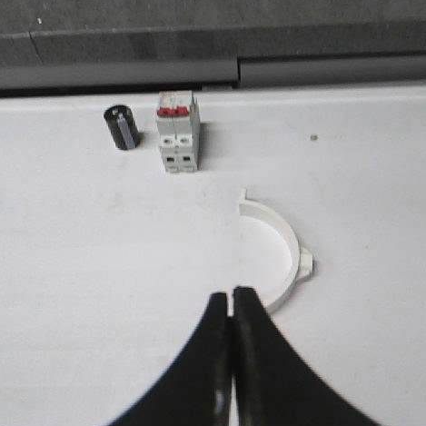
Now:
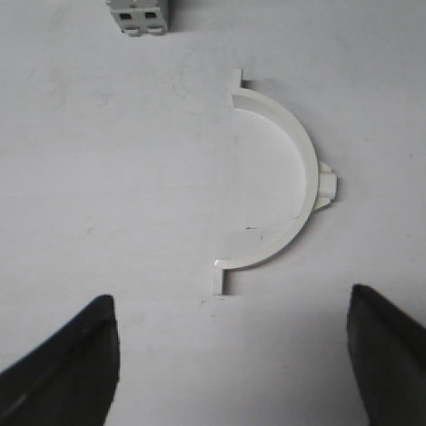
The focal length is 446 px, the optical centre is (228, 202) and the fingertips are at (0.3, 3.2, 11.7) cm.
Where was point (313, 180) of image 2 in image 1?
[296, 260]
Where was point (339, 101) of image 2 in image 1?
[314, 211]
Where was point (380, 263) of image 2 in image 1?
[349, 320]
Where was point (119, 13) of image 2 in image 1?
[166, 157]
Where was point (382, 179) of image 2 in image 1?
[347, 261]
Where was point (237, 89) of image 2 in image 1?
[243, 200]
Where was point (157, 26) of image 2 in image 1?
[190, 166]
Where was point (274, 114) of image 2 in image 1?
[269, 217]
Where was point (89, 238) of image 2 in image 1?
[131, 301]
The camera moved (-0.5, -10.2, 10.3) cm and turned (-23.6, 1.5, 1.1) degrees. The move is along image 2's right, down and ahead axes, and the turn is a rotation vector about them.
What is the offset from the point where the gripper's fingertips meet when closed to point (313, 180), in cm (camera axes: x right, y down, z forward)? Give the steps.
Same point in image 1: (296, 260)
Lens distortion: small
Corrected for the turn = (296, 260) rotated by (23.6, -1.5, -1.1) degrees = (285, 71)
Disparity in y = 71 - 180 = -109 px
Pixels from centre = 71 - 202 = -131 px
Depth = (focal length * move down - pixels from centre * move ahead) / disparity = (446 * (-10.2) - (-131) * 10.3) / (-109) = (-4549.2 - (-1349.3)) / (-109) = -3199.9 / (-109) = 29.4 cm
Right of the camera = (x - centre x) * depth / focal length = (313 - 228) * 29.4 / 446 = 5.6 cm
Down from the camera = (y - centre y) * depth / focal length = (180 - 202) * 29.4 / 446 = -1.5 cm
From the fingertips = (right, down, depth) - fingertips = (5.6, -1.5, 29.4) - (0.3, 3.2, 11.7) = (5.3, -4.7, 17.7) cm
Between the fingers? no
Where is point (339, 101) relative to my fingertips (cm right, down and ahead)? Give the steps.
Same point in image 1: (314, 211)
Lens distortion: small
Corrected for the turn = (314, 211) rotated by (23.6, -1.5, -1.1) degrees = (307, 16)
Disparity in y = 16 - 101 = -85 px
Pixels from centre = 16 - 202 = -186 px
Depth = (focal length * move down - pixels from centre * move ahead) / disparity = (446 * (-10.2) - (-186) * 10.3) / (-85) = (-4549.2 - (-1915.8)) / (-85) = -2633.4 / (-85) = 31.0 cm
Right of the camera = (x - centre x) * depth / focal length = (339 - 228) * 31.0 / 446 = 7.7 cm
Down from the camera = (y - centre y) * depth / focal length = (101 - 202) * 31.0 / 446 = -7.0 cm
From the fingertips = (right, down, depth) - fingertips = (7.7, -7.0, 31.0) - (0.3, 3.2, 11.7) = (7.4, -10.2, 19.3) cm
Between the fingers? no
